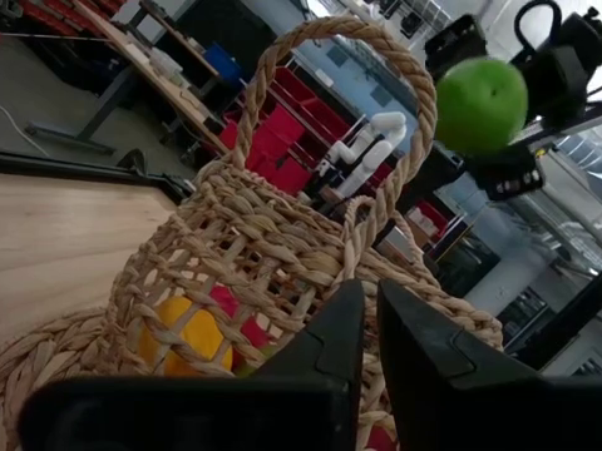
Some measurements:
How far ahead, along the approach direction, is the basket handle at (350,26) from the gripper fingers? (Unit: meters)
0.135 m
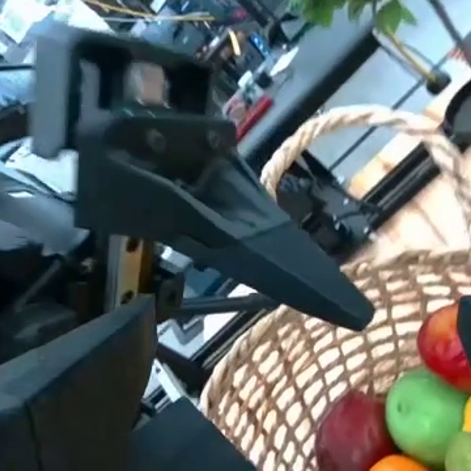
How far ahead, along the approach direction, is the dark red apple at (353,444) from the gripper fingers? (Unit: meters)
0.177 m
